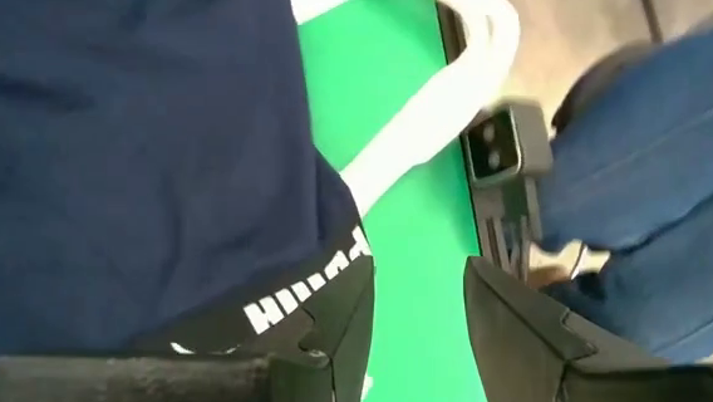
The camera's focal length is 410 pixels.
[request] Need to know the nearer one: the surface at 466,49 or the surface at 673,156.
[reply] The surface at 466,49.
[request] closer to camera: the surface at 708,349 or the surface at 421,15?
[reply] The surface at 421,15 is in front.
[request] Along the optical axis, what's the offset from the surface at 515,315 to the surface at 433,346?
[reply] The surface at 433,346 sits 16.9cm further back.
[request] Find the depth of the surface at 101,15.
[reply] I'd say 20.8cm.
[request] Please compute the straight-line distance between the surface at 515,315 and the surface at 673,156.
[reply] Just about 56.6cm.
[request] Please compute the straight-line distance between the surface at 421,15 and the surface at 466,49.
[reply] roughly 4.3cm
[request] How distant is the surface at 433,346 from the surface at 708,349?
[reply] They're about 47.5cm apart.
